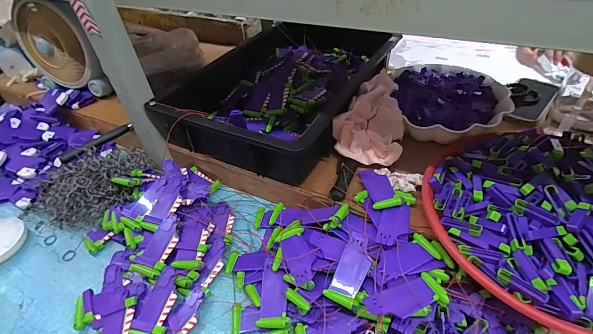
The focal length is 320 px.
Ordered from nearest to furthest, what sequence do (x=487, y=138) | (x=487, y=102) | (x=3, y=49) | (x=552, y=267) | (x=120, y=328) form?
(x=552, y=267) → (x=120, y=328) → (x=487, y=138) → (x=487, y=102) → (x=3, y=49)

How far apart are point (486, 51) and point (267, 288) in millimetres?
933

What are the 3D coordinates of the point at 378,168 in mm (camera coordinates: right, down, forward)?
(130, 2, 510)

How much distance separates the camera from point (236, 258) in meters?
0.476

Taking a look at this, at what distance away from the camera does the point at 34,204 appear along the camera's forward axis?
1.940 ft

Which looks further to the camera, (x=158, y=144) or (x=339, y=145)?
(x=158, y=144)

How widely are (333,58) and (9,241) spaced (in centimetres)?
68.7

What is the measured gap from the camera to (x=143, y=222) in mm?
492

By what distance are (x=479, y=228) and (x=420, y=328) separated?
0.136 metres

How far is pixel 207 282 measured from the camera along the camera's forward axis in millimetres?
456

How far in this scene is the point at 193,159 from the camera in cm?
59.9

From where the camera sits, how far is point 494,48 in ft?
3.099

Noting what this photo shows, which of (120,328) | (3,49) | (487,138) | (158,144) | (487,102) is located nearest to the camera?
(120,328)

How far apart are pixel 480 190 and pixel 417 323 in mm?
192

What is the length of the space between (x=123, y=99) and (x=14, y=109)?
17.49 inches

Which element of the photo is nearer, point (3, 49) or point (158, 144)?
point (158, 144)

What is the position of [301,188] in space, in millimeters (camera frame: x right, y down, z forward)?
(9, 34, 503)

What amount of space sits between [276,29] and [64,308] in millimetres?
690

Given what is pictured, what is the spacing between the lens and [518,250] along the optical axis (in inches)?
14.29

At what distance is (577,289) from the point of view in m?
0.331

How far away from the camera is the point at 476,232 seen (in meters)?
0.388

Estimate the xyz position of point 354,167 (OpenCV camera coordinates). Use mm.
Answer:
(93, 0, 521)

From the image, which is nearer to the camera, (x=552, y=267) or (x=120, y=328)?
(x=552, y=267)
